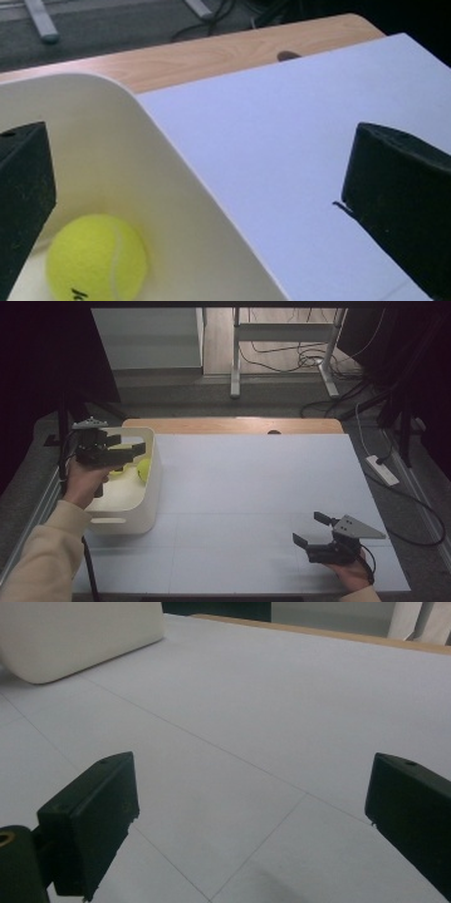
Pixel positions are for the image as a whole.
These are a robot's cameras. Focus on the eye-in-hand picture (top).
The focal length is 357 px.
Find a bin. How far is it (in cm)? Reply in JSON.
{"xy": [223, 288], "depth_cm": 17.8}
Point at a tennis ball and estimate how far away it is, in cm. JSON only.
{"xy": [97, 265], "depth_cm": 22.4}
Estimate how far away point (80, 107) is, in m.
0.206
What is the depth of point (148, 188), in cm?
21.1
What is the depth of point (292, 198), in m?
0.357
